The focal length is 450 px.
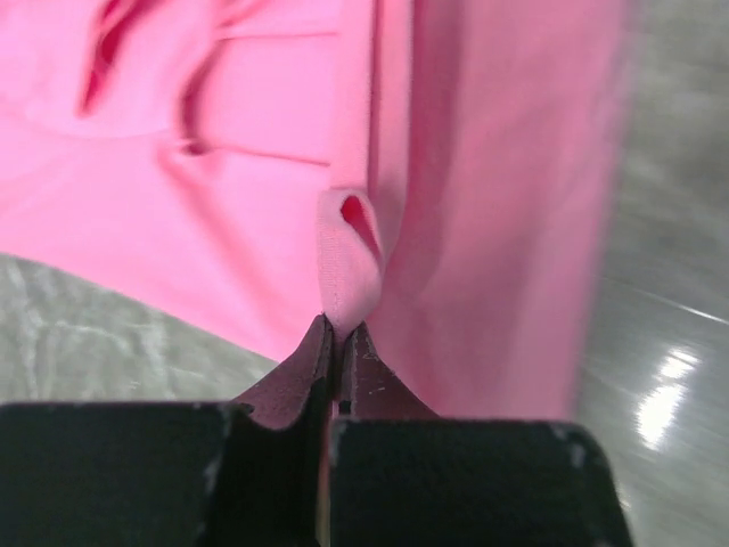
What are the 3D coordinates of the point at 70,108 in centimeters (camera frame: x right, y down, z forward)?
(-20.3, -11.6, 30.5)

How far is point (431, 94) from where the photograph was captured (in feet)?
0.667

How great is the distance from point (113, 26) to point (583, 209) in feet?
0.976

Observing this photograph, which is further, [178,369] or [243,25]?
[178,369]

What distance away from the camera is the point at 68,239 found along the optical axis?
32.3 centimetres

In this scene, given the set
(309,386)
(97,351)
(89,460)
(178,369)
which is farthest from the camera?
(97,351)

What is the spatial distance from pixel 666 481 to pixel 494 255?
0.116 m

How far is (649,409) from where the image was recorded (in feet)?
0.600

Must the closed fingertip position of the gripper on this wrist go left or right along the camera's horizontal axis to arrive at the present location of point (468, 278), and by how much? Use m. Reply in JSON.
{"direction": "right", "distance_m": 0.055}

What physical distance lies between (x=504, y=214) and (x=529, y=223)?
0.012 metres

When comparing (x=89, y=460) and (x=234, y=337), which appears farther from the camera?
(x=234, y=337)

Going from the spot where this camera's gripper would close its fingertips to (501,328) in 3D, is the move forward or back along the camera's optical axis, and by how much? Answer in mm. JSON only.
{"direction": "forward", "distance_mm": 54}

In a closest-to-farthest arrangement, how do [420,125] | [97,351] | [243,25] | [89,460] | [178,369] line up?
[89,460] → [420,125] → [243,25] → [178,369] → [97,351]

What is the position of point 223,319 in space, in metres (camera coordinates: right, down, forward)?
(-0.084, 0.026, 0.269)

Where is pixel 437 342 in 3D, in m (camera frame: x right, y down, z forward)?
(0.036, 0.032, 0.216)

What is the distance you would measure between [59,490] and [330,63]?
23.4cm

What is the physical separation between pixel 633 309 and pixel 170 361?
10.63 inches

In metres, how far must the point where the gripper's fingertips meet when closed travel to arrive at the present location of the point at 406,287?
0.073

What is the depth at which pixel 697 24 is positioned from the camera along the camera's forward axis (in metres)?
0.170

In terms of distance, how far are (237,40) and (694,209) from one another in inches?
9.52

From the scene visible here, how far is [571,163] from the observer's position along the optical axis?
18.8cm

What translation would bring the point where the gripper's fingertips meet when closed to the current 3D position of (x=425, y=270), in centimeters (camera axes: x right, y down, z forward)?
(3.6, -2.0, 6.5)

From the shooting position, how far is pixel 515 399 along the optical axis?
0.668 ft

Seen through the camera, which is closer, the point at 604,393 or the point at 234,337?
the point at 604,393

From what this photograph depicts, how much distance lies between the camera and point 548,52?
187 millimetres

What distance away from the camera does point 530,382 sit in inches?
7.88

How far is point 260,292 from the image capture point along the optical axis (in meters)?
0.253
